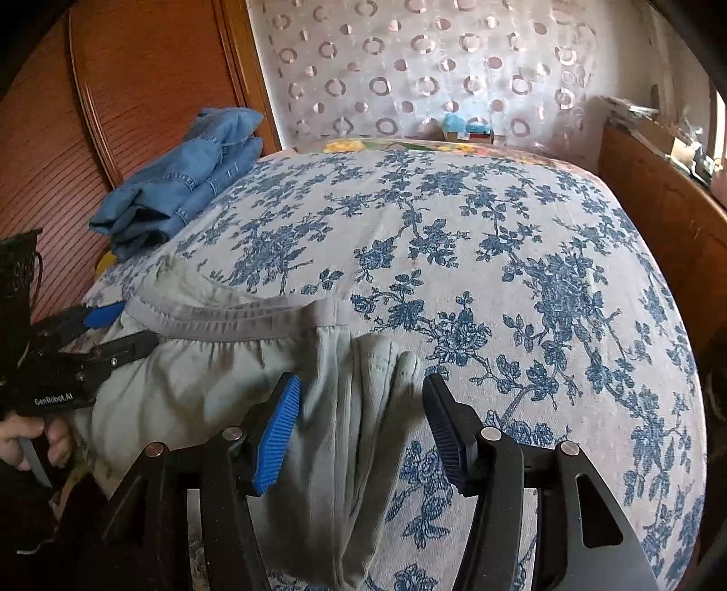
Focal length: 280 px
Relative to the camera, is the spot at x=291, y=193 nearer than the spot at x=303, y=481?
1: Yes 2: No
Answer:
2
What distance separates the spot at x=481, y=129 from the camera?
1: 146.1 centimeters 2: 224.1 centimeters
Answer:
1
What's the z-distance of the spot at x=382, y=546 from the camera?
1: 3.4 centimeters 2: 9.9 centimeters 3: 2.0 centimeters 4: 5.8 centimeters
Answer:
2
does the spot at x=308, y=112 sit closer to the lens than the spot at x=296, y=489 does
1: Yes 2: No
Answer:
2
